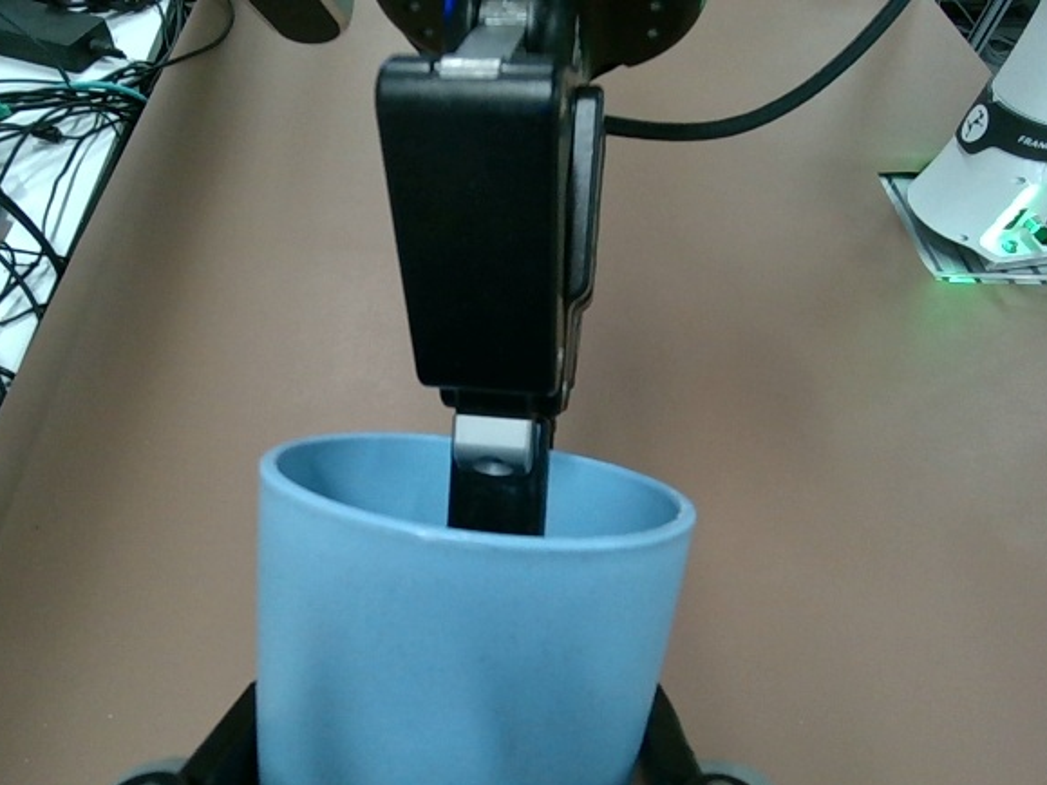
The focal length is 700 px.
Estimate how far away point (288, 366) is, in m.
0.65
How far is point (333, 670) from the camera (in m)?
0.10
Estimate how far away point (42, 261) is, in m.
0.69
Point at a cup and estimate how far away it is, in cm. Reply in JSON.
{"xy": [456, 679], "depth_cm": 10.0}
